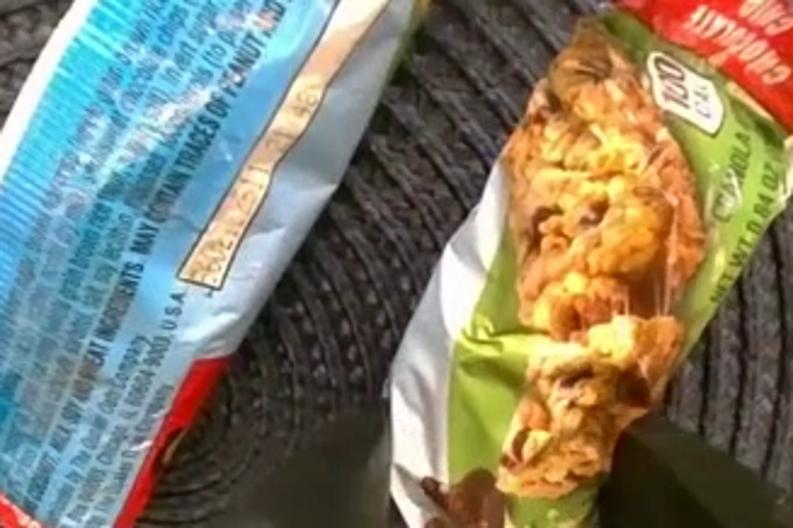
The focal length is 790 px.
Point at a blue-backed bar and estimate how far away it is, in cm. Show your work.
Position in the image: (192, 161)
Edge pixels: (36, 66), (314, 225)
Apparent size = √((314 − 36)² + (225 − 66)²) = 320 px
Actual size ≈ 3.5 cm
Distance = focal length × actual size ÷ apparent size = 790 × 3.5 ÷ 320 = 8.6 cm
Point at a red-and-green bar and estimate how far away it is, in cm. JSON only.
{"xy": [602, 316], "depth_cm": 8.8}
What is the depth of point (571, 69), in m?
0.090
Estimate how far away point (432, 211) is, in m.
0.110
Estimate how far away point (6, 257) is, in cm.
9.1
